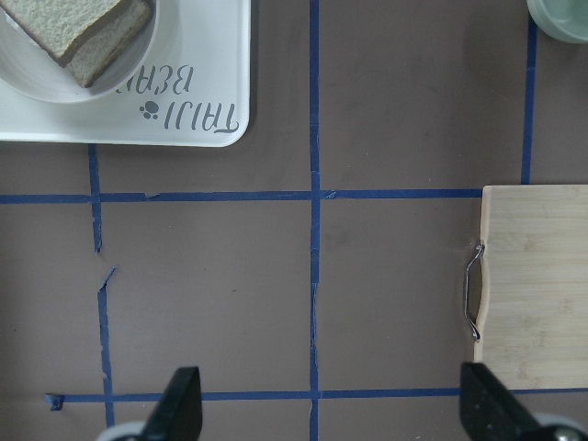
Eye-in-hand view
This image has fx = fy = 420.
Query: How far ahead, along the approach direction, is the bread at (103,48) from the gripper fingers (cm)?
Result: Roughly 28.9 centimeters.
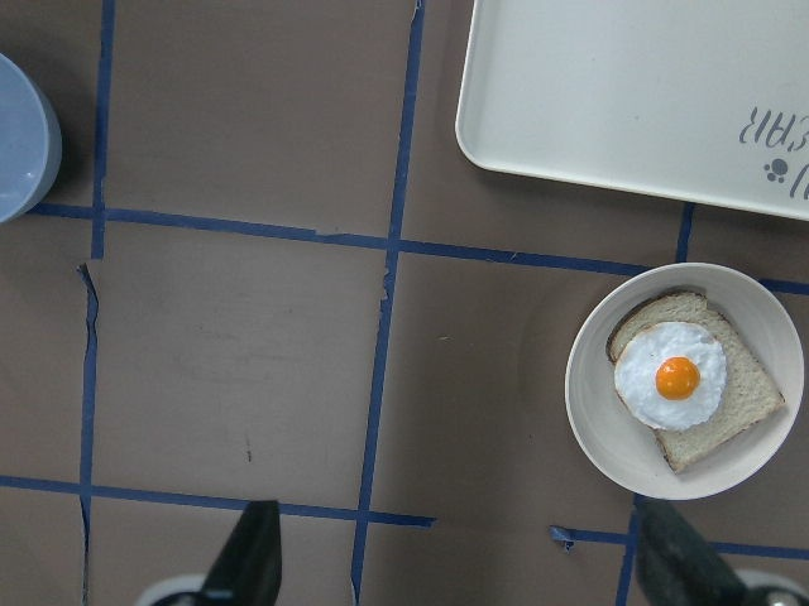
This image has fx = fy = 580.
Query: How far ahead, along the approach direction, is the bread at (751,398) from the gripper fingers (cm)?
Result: Roughly 32.1 centimeters.
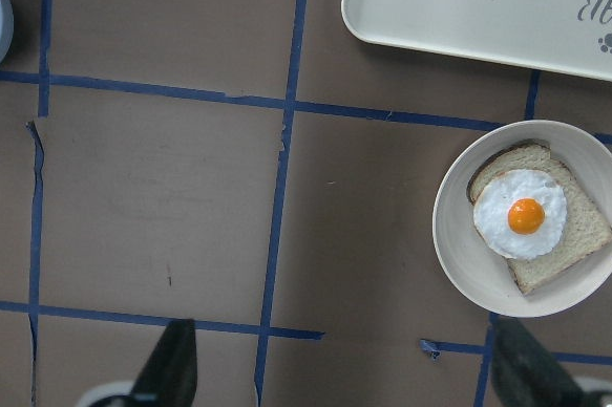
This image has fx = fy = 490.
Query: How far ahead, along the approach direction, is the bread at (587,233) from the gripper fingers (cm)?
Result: Roughly 32.0 centimeters.
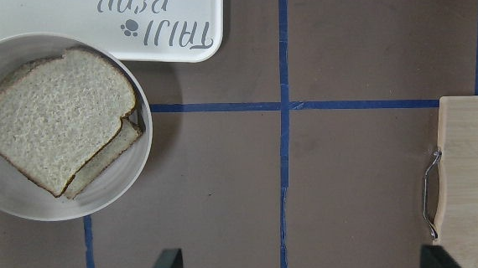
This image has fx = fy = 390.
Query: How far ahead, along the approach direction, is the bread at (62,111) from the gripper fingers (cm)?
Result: Roughly 25.7 centimeters.
